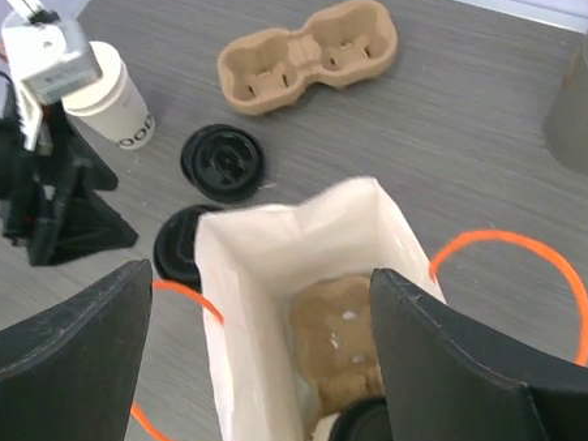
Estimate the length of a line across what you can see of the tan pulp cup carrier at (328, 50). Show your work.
Actual span ≈ 21.3 cm
Edge pixels: (221, 86), (394, 28)
Span in pixels = √((394 − 221)² + (86 − 28)²) = 182 px
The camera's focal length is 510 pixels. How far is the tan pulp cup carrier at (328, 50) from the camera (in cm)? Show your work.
Depth = focal length × actual span / span in pixels = 510 × 21.3 / 182 = 59.7 cm
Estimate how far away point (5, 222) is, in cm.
34.6
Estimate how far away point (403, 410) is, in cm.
11.2
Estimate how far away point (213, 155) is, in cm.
59.5
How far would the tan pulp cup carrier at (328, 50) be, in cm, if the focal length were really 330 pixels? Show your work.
Depth = focal length × actual span / span in pixels = 330 × 21.3 / 182 = 38.6 cm
